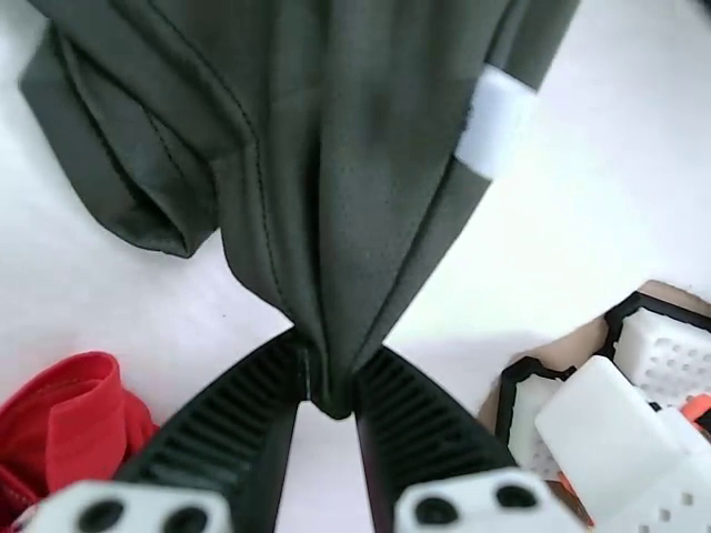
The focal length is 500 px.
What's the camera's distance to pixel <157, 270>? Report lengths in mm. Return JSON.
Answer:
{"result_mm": 173}
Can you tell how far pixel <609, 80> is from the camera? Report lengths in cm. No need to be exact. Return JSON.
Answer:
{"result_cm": 17}
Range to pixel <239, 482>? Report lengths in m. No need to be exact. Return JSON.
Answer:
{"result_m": 0.08}
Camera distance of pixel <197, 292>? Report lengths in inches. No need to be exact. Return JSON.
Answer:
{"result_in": 7}
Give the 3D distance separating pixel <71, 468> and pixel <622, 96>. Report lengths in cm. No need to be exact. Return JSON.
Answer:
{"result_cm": 21}
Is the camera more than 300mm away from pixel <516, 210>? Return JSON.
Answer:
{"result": false}
